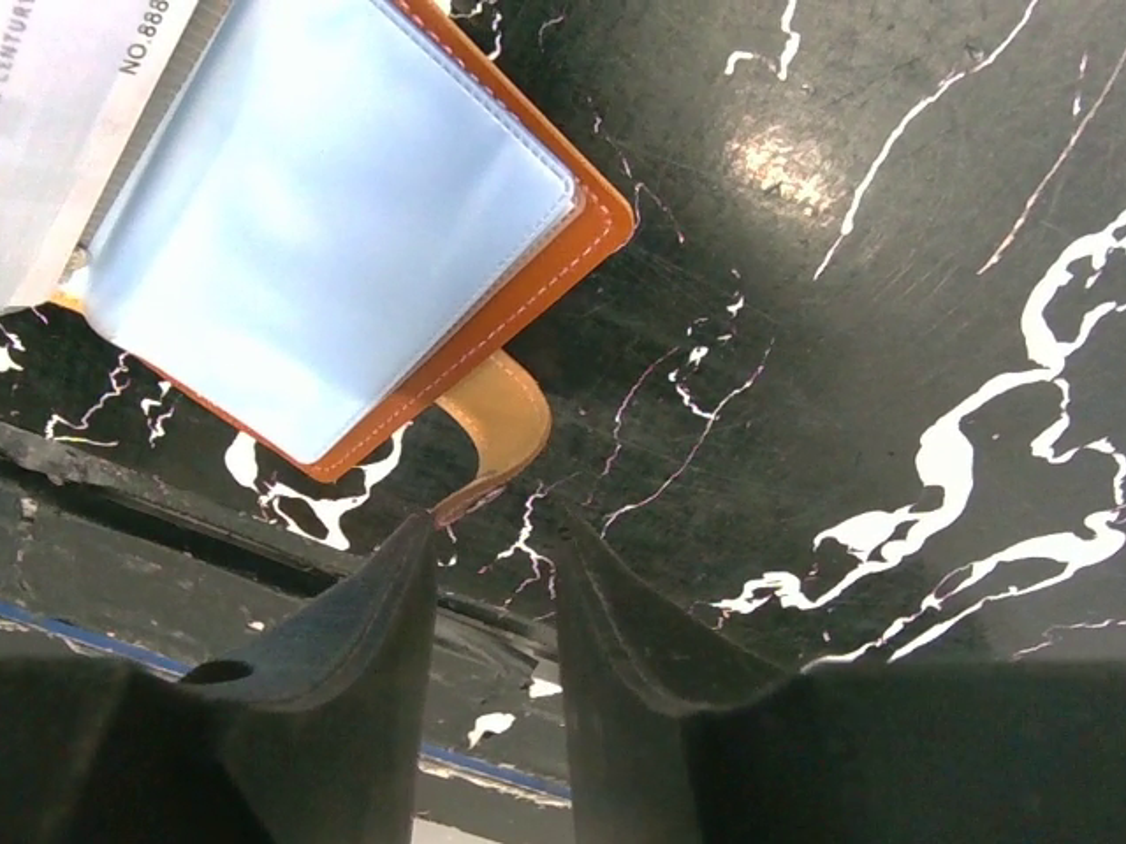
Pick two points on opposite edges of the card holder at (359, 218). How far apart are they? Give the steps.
Physical size ~ 7.1 cm
Edges: (175, 106), (510, 336)
Apparent size = sqrt((510 - 175)**2 + (336 - 106)**2) = 406 px
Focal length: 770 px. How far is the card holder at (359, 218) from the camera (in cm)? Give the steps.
Depth = focal length * physical size / apparent size = 770 * 7.1 / 406 = 13.5 cm
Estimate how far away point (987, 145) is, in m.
0.13
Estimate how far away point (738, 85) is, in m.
0.13
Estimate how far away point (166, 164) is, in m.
0.13
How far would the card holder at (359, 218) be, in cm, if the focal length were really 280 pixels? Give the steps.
Depth = focal length * physical size / apparent size = 280 * 7.1 / 406 = 4.9 cm
